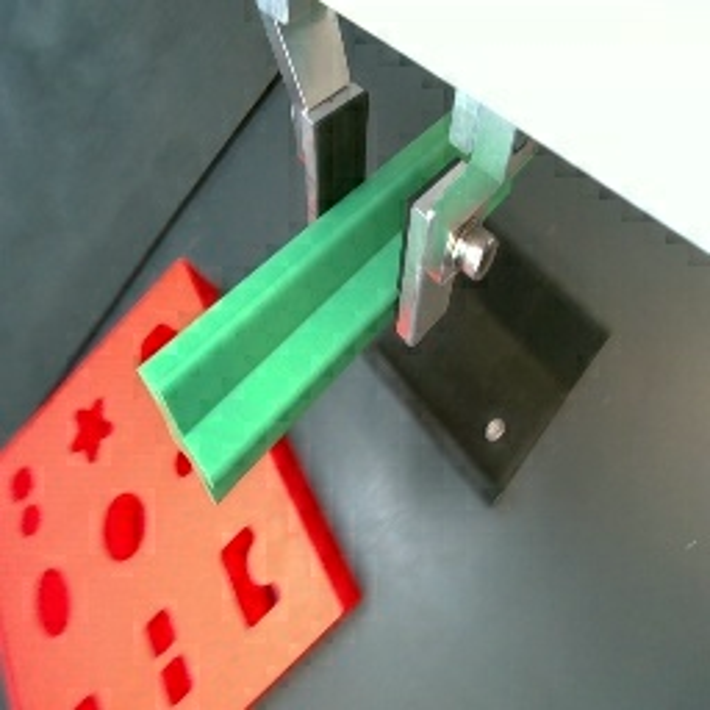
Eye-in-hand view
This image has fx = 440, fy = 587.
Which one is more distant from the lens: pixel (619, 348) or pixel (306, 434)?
pixel (306, 434)
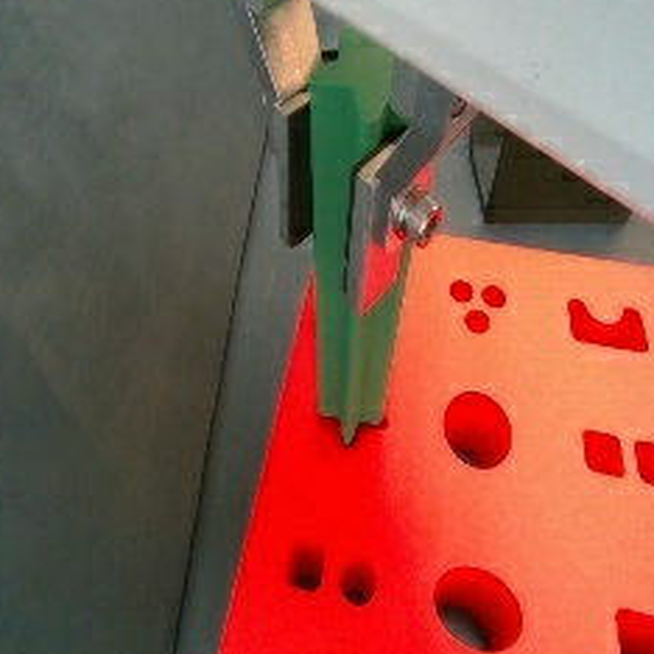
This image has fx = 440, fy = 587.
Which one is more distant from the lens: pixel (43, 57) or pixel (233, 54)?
pixel (233, 54)
